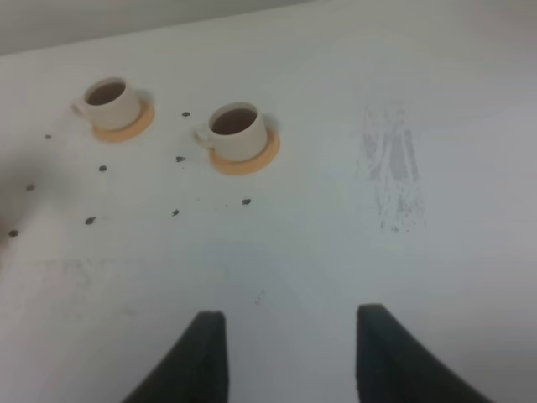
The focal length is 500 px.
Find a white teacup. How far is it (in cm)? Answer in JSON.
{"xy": [236, 130], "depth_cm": 51.0}
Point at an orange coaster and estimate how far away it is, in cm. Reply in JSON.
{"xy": [254, 164], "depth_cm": 50.2}
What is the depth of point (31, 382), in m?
0.403
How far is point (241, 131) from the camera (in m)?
0.509
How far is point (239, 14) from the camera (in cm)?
70.6
